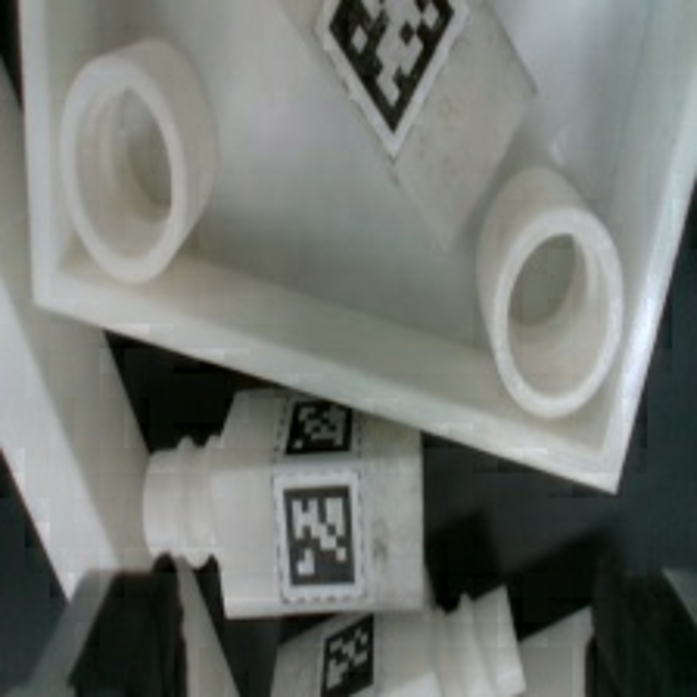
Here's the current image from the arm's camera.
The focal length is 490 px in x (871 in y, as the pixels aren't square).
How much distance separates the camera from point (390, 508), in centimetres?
14.5
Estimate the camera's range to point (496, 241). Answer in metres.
0.137
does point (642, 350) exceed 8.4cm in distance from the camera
Yes
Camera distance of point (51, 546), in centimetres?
15.3
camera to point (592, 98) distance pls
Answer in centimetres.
14.0
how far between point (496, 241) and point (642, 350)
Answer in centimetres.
4.1
